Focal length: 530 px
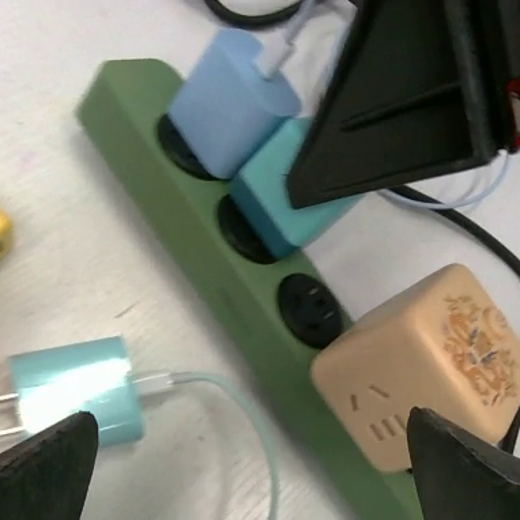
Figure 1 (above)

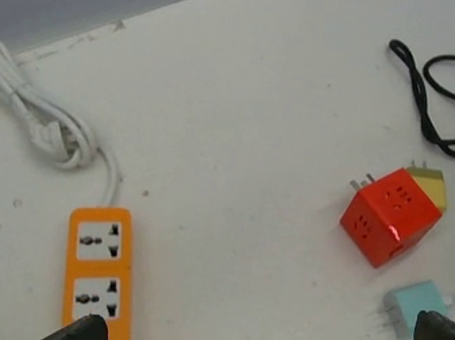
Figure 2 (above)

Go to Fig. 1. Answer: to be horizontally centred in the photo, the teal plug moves right.
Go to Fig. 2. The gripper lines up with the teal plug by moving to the right.
